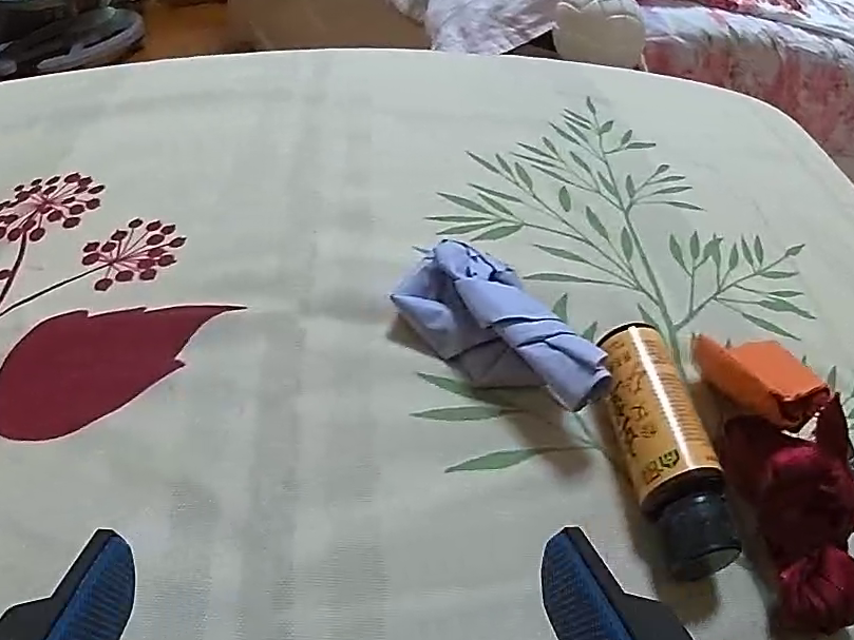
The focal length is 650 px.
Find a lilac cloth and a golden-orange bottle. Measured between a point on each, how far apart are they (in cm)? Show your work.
Lilac cloth: pixel (463, 298), depth ≈ 18.7 cm
Golden-orange bottle: pixel (675, 474), depth ≈ 14.2 cm
Offset in the image plane ≈ 6.5 cm
Depth offset = 18.7 − 14.2 = 4.5 cm
Distance = √(offset in the image plane² + depth offset²) = √(6.5² + 4.5²) = 7.9 cm
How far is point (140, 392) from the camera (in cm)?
18.7
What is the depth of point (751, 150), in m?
0.308
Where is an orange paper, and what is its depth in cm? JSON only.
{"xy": [757, 374], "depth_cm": 15.2}
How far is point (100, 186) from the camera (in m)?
0.270
